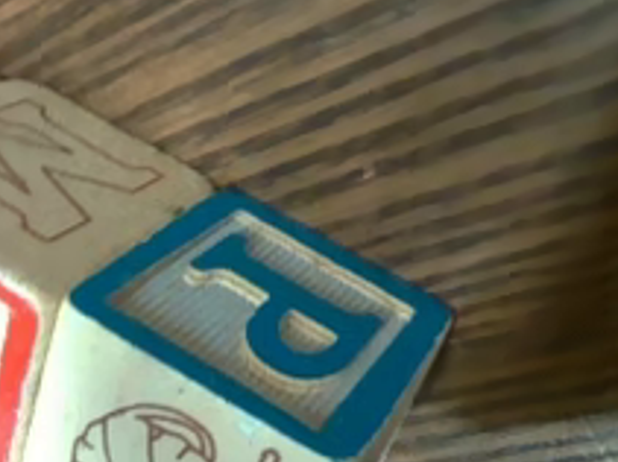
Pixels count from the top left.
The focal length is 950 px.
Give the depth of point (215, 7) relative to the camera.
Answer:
10.1 cm
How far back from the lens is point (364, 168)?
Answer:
10.1 cm
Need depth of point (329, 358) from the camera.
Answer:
9.2 cm
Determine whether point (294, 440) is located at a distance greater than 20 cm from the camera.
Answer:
No
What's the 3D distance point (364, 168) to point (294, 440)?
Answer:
3.1 cm
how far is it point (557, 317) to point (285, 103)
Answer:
3.6 cm
